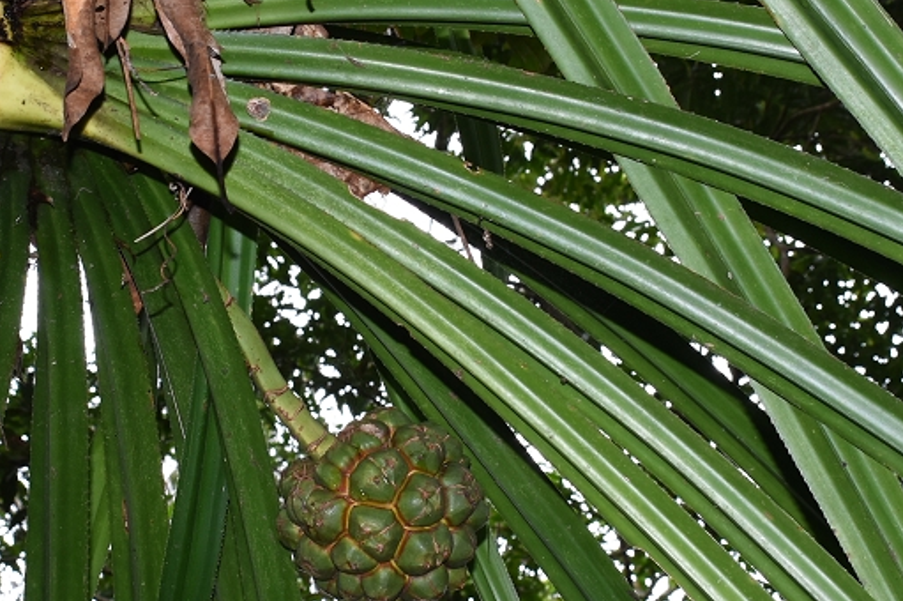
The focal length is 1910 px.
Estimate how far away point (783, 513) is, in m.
0.960
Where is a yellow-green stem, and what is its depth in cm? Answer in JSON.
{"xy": [274, 379], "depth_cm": 139.2}
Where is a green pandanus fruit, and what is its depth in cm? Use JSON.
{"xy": [384, 511], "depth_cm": 133.9}
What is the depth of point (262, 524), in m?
1.318
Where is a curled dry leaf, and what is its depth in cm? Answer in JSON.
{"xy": [193, 52], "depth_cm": 111.4}
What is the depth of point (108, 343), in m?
1.372
